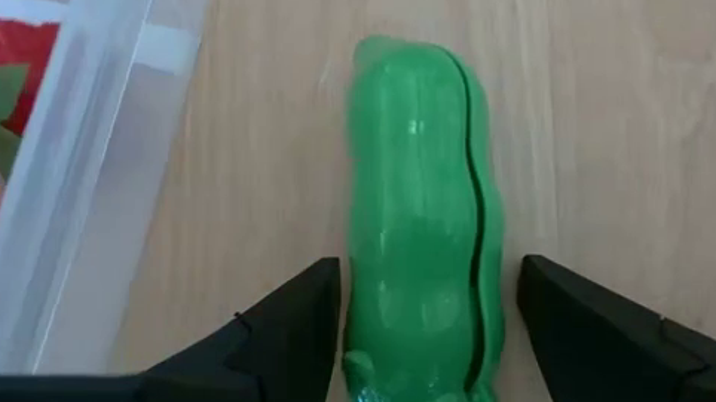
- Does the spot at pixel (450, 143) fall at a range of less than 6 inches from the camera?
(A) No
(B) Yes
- (B) Yes
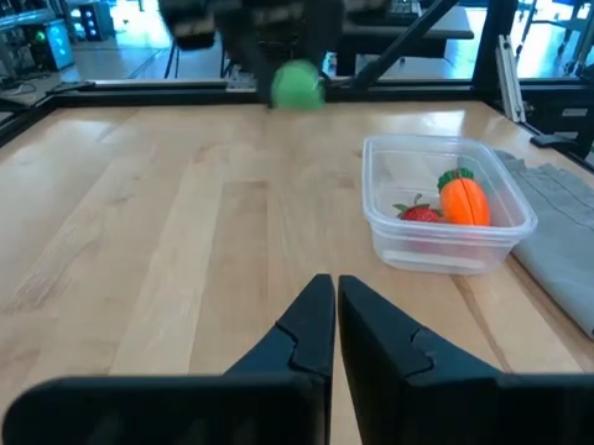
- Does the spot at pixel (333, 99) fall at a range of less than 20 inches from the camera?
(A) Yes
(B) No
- (B) No
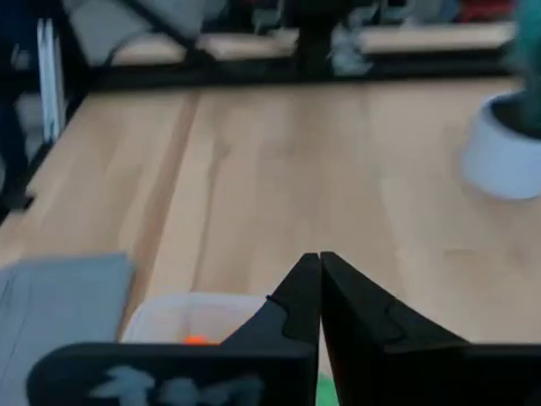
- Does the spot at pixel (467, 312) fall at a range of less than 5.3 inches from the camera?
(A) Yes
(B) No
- (B) No
